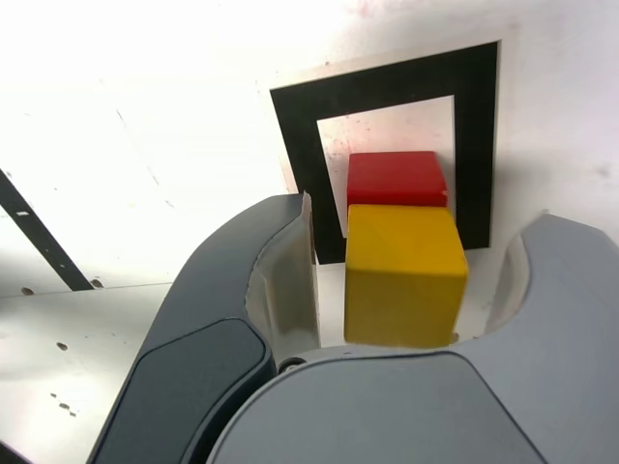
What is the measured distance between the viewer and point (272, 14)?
0.507ft

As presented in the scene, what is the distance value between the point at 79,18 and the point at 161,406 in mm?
178

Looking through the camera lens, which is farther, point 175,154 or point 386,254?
point 175,154

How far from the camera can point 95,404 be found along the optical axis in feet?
1.263

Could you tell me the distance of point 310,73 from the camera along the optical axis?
16.7 centimetres

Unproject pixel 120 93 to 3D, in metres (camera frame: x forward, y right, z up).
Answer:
(0.183, -0.091, 0.068)

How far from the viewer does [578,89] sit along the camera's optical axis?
6.16 inches

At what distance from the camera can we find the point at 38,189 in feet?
0.738

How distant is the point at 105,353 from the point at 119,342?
0.026 m

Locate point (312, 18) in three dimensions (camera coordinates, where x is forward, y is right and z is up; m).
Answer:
(0.154, 0.003, 0.088)

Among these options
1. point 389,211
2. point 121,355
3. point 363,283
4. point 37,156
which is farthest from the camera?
point 121,355

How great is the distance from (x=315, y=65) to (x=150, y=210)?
0.421ft

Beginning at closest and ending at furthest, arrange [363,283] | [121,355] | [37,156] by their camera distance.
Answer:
[363,283] < [37,156] < [121,355]

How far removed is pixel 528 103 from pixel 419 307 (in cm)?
10.6

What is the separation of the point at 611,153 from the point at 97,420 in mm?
498

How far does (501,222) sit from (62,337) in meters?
0.346

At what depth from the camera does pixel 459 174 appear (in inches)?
7.32

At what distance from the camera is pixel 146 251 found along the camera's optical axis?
0.802 ft

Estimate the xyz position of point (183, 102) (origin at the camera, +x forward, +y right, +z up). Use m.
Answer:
(0.182, -0.060, 0.063)

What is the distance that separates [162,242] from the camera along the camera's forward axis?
9.35 inches

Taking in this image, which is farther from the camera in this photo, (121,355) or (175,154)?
(121,355)

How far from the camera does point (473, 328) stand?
0.816 feet

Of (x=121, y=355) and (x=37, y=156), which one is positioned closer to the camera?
(x=37, y=156)
